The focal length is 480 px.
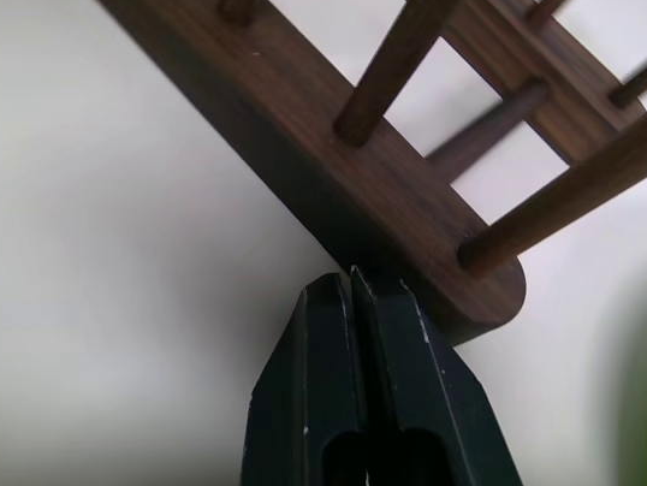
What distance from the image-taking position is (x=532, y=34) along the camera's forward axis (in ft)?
0.540

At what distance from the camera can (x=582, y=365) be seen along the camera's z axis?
121mm

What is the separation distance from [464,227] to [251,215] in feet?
0.150

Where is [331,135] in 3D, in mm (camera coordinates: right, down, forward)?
(2, -23, 102)

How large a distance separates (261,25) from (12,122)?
5.8 cm

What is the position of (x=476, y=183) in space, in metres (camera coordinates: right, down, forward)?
(0.043, -0.017, 0.135)

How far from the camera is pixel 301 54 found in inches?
4.28

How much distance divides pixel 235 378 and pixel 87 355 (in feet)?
0.089

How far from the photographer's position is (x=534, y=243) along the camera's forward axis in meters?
0.085

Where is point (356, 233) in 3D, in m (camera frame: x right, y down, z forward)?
(0.007, -0.002, 0.101)

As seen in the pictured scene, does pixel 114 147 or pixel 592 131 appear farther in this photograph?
pixel 592 131

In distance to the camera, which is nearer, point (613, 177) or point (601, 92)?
point (613, 177)

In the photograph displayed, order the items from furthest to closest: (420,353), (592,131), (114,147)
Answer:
(592,131) > (114,147) > (420,353)

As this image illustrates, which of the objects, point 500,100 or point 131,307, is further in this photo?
point 500,100

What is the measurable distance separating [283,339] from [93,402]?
1.42 inches

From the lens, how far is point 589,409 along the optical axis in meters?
0.115

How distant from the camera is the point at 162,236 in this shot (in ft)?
0.317

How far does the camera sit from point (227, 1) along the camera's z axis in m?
0.105

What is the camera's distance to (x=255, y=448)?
0.186 feet

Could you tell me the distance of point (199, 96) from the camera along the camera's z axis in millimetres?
111

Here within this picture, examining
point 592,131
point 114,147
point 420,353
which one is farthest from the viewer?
point 592,131

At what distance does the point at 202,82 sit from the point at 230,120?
11mm
